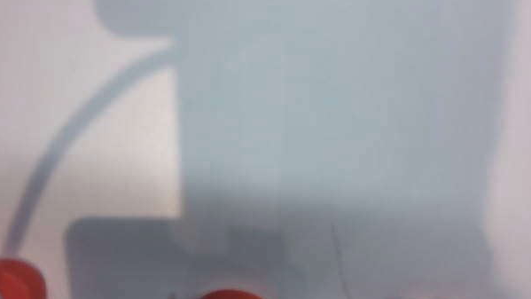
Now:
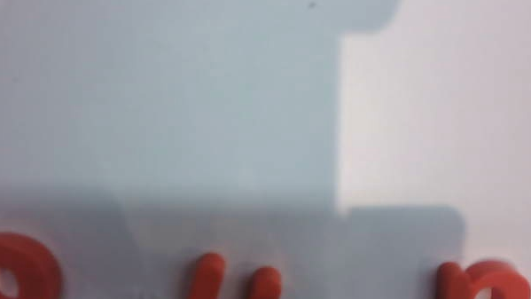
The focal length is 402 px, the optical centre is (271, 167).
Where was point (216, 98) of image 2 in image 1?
out of view
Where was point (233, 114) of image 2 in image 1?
out of view
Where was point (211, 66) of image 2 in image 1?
out of view
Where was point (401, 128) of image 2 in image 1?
out of view
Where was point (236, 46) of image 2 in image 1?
out of view
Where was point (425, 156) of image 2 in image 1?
out of view
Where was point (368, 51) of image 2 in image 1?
out of view
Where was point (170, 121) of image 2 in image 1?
out of view
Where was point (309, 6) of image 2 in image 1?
out of view
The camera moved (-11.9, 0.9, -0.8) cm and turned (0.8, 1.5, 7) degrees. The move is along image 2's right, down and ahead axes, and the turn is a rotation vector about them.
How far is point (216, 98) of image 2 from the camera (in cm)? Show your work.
Match in image 1: out of view, so can't triangulate
Depth ≈ 9.1 cm
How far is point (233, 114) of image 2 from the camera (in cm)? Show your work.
Match in image 1: out of view, so can't triangulate
Depth ≈ 9.2 cm
